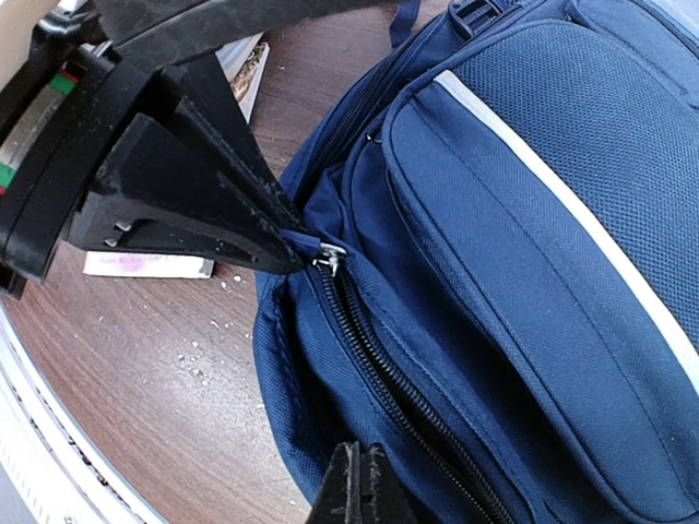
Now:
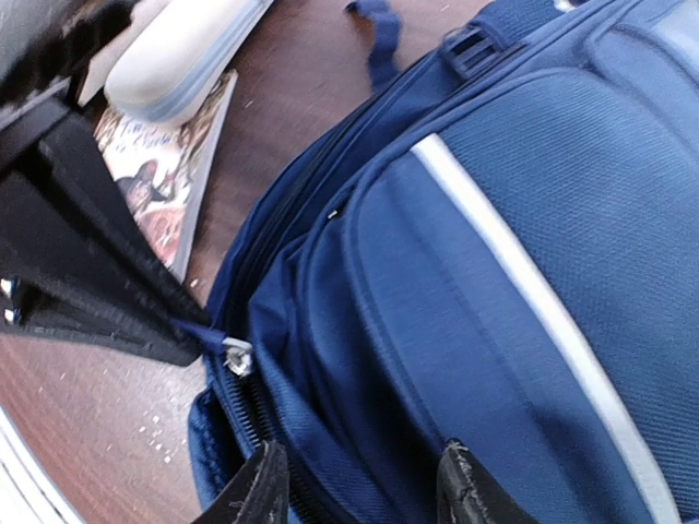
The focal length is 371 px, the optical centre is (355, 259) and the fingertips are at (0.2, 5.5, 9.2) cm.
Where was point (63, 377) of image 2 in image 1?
[101, 319]
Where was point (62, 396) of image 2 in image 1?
[99, 339]
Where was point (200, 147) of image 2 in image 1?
[241, 102]
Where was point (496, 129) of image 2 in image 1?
[500, 64]
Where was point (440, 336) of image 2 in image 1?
[473, 212]
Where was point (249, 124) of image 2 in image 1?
[283, 84]
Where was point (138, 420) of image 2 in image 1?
[176, 348]
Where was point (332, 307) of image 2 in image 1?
[374, 206]
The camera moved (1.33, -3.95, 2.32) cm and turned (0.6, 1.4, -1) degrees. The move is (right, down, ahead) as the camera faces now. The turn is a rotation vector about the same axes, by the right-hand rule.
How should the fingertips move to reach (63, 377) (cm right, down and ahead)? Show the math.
Match in image 1: (101, 319)
Lens distortion: too large to triangulate
Depth by eye ≈ 19.6 cm
Right of the camera ≈ -20.6 cm
Down from the camera ≈ 8.3 cm
Offset = (right, down, depth) - fingertips = (-20.6, 8.3, 19.6) - (0.2, 5.5, 9.2) = (-20.8, 2.8, 10.4) cm
Between the fingers? no
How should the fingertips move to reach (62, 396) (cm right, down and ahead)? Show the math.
Match in image 1: (99, 339)
Lens distortion: too large to triangulate
Depth by eye ≈ 19.3 cm
Right of the camera ≈ -20.7 cm
Down from the camera ≈ 9.7 cm
Offset = (right, down, depth) - fingertips = (-20.7, 9.7, 19.3) - (0.2, 5.5, 9.2) = (-20.9, 4.2, 10.1) cm
Between the fingers? no
